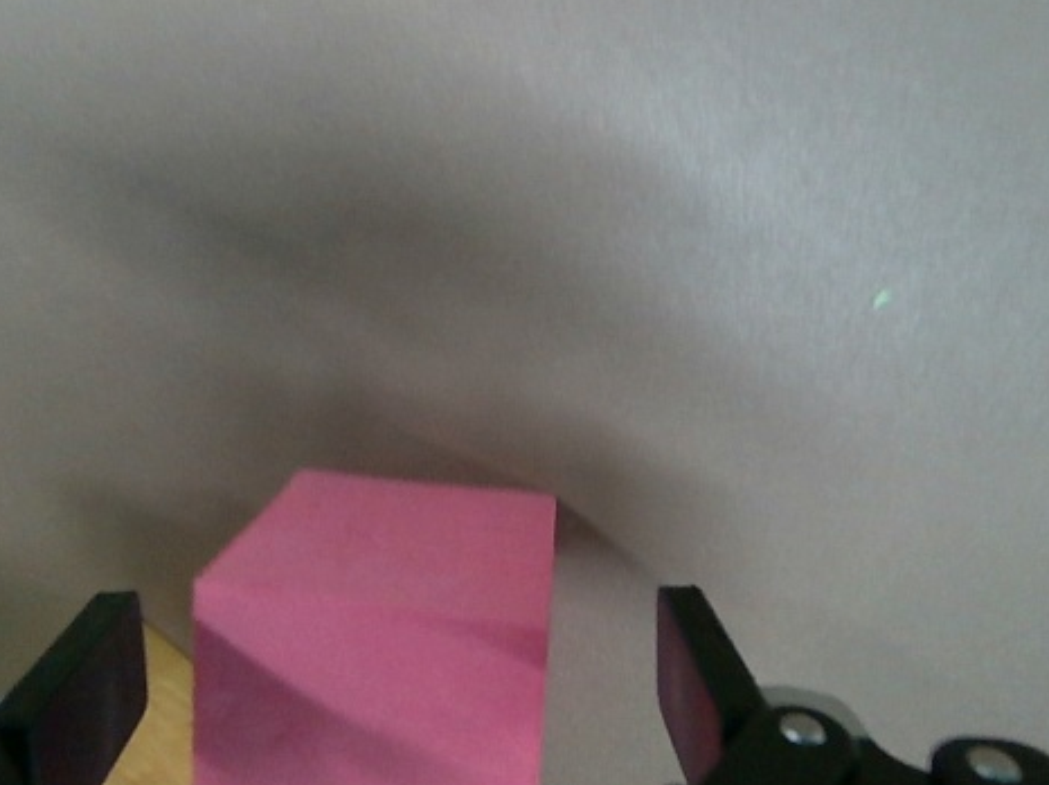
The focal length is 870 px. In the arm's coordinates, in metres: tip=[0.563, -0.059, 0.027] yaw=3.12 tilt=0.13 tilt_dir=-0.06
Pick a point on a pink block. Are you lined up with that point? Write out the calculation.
Pink block: at (372, 626)
Spot straight below the gripper: (402, 599)
Gap right in the image ~ 0.001 m
Gap up in the image ~ 0.010 m (measured parallel to the ground, though from here the point appears below the landing spot)
Image right, in the arm's axes = (cos(yaw), sin(yaw)) = (cos(3.12), sin(3.12)) = (-1.000, 0.022)
Image up, in the arm's axes = (-sin(yaw), cos(yaw)) = (-0.022, -1.000)
Move = gap right * image right + gap up * image up = 0.001 * (-1.000, 0.022) + 0.010 * (-0.022, -1.000) = (-0.001, -0.010) m
Target = tip + move = (0.563, -0.059) + (-0.001, -0.010) = (0.562, -0.069) m
Length of the move = sqrt((-0.001)**2 + (-0.010)**2) = 0.010 m
Lined up (within 0.02 m)? 0.010 < 0.02, so yes
